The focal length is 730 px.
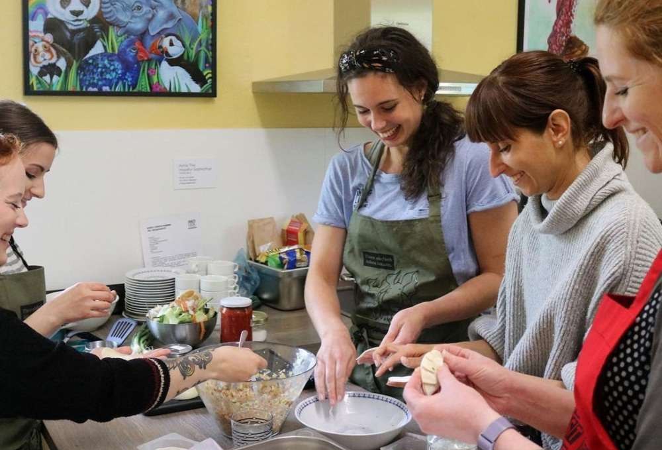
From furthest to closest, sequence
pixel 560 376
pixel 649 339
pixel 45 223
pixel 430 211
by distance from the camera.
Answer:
pixel 45 223 > pixel 430 211 > pixel 560 376 > pixel 649 339

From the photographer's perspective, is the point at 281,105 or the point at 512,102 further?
the point at 281,105

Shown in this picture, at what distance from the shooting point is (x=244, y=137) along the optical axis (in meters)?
2.92

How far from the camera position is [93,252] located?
267cm

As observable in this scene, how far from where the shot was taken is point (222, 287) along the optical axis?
8.30 ft

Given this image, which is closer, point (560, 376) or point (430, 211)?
point (560, 376)

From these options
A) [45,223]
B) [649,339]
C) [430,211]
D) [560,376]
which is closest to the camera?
[649,339]

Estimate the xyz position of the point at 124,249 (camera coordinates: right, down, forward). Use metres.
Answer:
(-0.77, 0.09, 2.73)

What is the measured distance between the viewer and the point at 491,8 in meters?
3.44

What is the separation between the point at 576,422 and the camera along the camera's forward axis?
3.50ft

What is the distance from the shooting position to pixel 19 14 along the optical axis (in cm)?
246

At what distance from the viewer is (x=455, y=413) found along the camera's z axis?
1145 millimetres

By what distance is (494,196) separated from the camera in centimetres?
186

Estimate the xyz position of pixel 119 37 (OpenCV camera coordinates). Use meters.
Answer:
(-0.76, -0.67, 2.61)

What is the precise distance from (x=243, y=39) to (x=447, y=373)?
1.98 meters

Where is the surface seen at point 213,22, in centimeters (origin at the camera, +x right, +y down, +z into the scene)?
(-45, -77, 277)

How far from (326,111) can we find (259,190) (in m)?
0.45

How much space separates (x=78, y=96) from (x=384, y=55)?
127 cm

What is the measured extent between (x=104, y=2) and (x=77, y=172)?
23.9 inches

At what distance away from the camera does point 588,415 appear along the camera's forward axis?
102cm

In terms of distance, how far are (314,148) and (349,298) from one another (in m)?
0.66

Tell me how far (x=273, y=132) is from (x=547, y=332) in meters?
1.82

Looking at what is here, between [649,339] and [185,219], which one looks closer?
[649,339]
